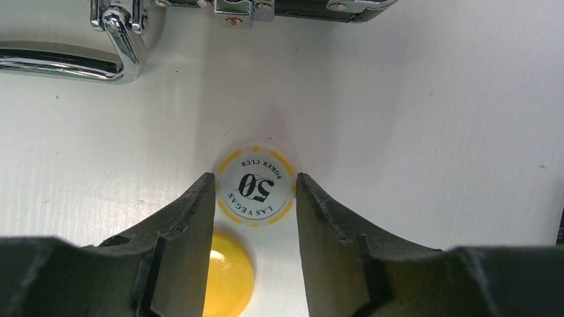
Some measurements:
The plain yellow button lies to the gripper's left.
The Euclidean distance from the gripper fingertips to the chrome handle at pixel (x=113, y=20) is 9 cm.
